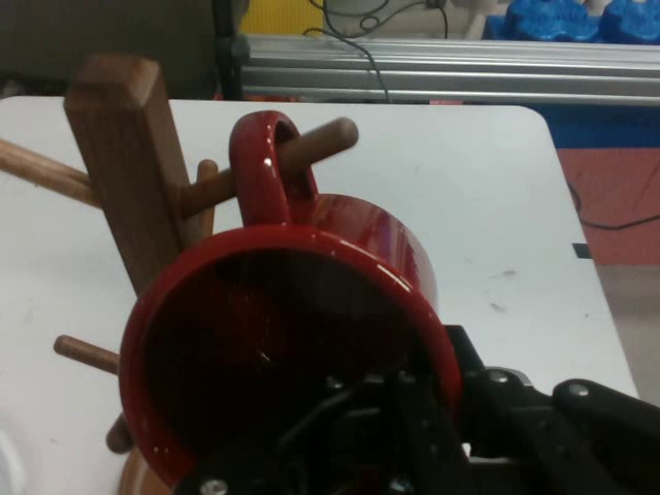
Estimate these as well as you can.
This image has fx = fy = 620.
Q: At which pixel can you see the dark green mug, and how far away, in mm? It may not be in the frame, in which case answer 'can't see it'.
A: can't see it
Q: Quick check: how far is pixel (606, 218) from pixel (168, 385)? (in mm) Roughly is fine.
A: roughly 1168 millimeters
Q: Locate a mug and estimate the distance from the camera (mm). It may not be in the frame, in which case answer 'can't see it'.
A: (298, 340), 217 millimeters
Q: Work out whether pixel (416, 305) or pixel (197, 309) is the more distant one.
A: My answer is pixel (197, 309).
